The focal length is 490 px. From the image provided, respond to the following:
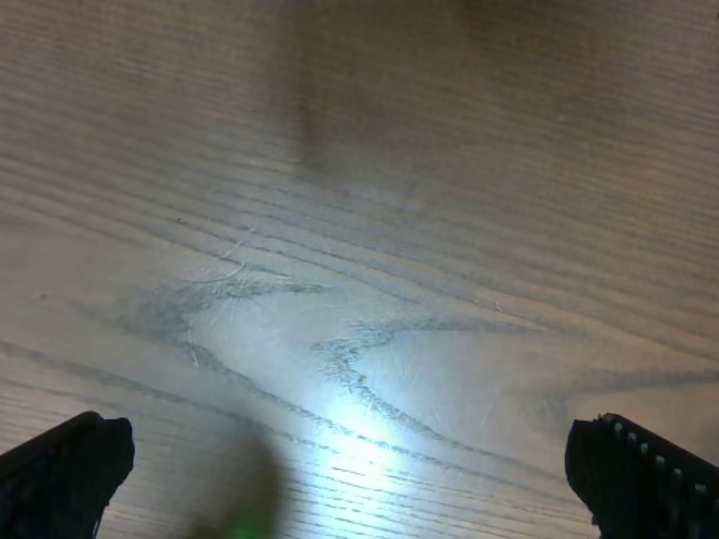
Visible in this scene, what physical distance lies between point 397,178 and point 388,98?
3.5cm

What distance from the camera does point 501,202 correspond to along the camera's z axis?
0.225m

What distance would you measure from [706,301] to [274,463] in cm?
23.3

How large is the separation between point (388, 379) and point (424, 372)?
0.73 inches

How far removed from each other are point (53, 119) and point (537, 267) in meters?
0.232

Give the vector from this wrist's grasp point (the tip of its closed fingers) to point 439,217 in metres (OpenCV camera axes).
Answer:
(0.040, -0.058, 0.131)

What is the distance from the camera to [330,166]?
220 millimetres

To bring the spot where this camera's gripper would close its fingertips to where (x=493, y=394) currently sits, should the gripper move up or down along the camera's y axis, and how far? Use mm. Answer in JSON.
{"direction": "down", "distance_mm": 30}

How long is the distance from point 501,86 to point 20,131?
0.707ft

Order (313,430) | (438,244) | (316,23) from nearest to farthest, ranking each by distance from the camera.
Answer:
1. (316,23)
2. (438,244)
3. (313,430)

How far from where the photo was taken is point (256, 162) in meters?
0.220

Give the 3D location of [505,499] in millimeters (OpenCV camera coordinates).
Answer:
(80, 126, 267)

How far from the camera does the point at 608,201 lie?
0.738 feet

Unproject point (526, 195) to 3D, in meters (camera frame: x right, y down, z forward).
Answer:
(0.076, -0.034, 0.224)

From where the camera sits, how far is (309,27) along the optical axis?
205 millimetres

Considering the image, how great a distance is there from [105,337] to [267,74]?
15.1 cm

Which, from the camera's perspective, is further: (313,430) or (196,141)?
(313,430)

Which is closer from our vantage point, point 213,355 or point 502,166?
point 502,166

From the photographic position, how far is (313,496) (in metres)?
0.266

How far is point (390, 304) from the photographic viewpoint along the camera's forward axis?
0.778 ft

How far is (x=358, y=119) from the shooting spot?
0.215m

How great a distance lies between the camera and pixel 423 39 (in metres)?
0.207

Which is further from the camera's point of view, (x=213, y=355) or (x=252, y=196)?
(x=213, y=355)

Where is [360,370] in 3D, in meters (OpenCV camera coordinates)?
(0.000, 0.051, 0.246)

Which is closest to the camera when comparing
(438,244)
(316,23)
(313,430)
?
(316,23)

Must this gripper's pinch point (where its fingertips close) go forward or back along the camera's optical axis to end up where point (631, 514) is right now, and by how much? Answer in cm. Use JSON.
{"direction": "back", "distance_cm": 2.0}

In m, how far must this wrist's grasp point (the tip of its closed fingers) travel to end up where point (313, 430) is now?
0.169
